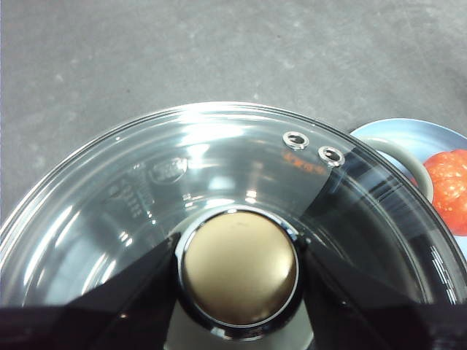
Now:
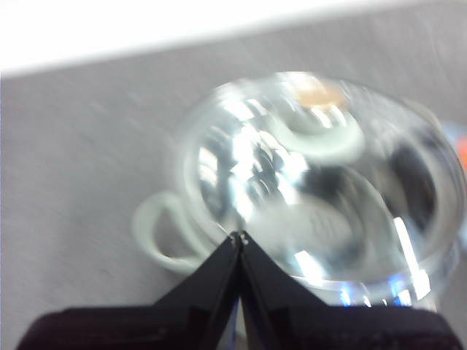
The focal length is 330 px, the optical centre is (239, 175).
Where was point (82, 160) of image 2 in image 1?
out of view
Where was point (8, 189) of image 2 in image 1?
out of view
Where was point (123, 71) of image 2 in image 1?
out of view
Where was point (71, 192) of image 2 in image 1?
out of view
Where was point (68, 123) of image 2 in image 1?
out of view
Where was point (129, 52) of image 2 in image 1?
out of view
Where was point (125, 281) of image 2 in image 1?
out of view
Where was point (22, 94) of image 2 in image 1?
out of view
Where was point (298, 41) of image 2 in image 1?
out of view
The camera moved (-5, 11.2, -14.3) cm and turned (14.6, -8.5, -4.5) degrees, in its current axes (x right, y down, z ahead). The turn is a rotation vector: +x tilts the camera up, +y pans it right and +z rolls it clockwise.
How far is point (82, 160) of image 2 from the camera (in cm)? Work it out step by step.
In image 1: out of view, so can't triangulate
Depth by eye ≈ 49.5 cm
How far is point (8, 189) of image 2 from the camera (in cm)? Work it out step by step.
In image 1: out of view, so can't triangulate
Depth by eye ≈ 45.3 cm
